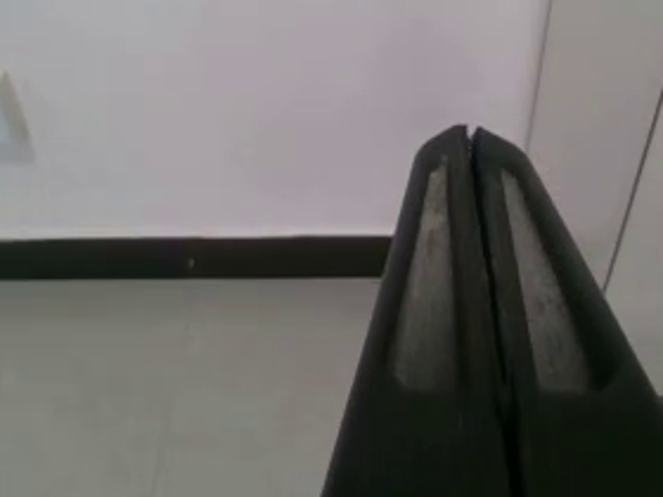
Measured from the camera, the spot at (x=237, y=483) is 74.2 cm away.
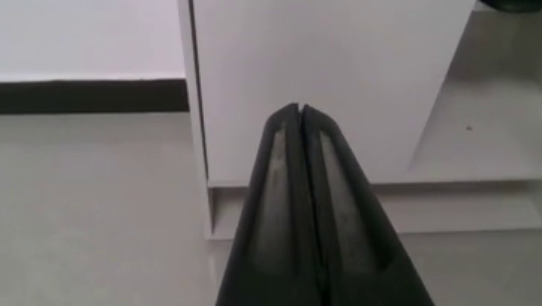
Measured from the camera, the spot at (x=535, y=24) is 65.3 cm away.
